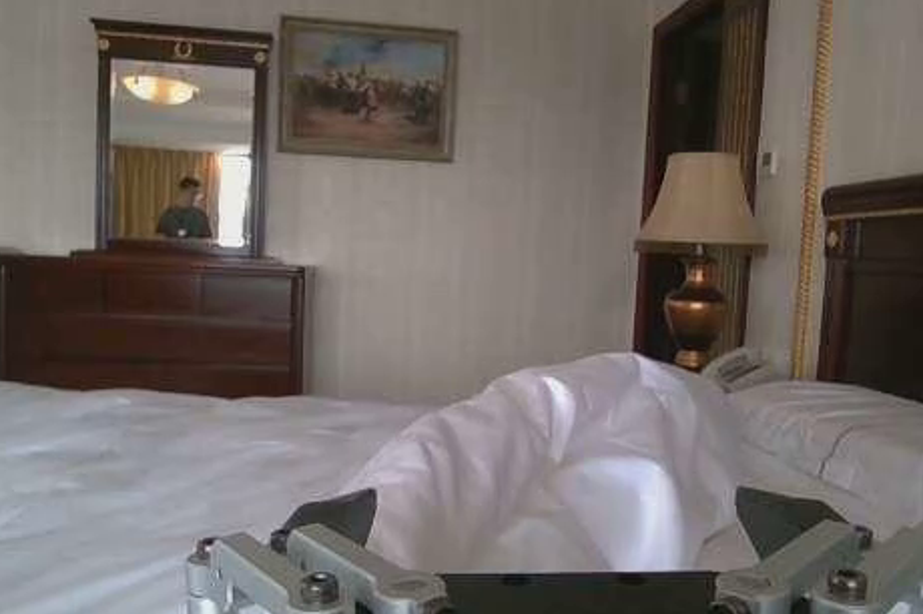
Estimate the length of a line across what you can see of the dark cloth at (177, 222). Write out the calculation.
Physical size ≈ 21.5 cm
Endpoints: (159, 222), (209, 222)
Size in pixels = 209 - 159 = 50 px
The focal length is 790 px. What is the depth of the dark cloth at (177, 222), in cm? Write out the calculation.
Depth = focal length × physical size / size in pixels = 790 × 21.5 / 50 = 339.7 cm
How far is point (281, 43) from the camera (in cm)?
353.1
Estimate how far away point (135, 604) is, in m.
0.72
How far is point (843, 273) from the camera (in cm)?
210.4
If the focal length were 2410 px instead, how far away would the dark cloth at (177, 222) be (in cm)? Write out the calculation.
Depth = focal length × physical size / size in pixels = 2410 × 21.5 / 50 = 1036.3 cm
